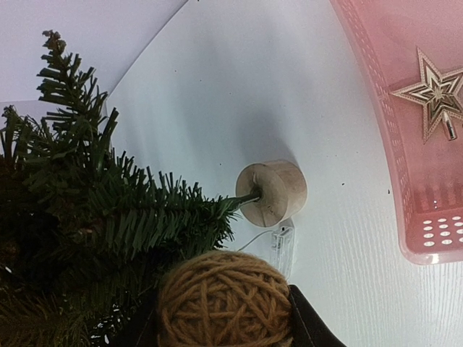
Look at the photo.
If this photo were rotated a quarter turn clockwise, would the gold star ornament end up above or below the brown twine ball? below
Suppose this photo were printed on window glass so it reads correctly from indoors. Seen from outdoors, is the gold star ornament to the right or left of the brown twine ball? left
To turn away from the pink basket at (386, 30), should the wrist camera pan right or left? left
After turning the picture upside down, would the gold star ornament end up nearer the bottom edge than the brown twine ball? yes
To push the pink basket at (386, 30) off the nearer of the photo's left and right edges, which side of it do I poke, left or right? left
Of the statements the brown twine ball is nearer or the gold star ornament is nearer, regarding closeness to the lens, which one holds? the brown twine ball is nearer
